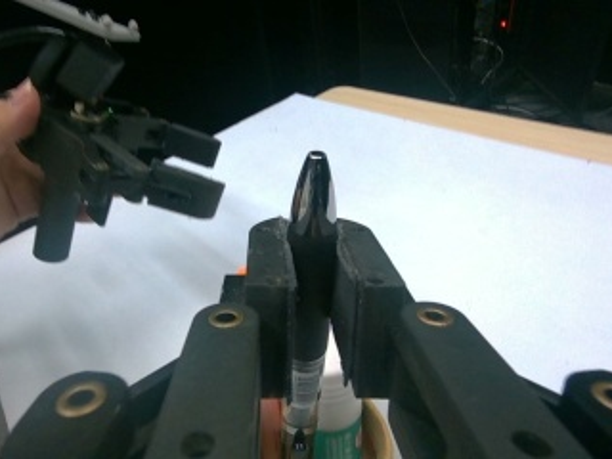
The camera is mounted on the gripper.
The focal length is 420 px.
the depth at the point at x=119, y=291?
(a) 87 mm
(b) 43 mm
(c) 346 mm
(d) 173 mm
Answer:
c
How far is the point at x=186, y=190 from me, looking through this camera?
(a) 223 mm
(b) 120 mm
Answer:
a
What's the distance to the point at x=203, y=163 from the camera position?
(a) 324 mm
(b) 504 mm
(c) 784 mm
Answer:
a
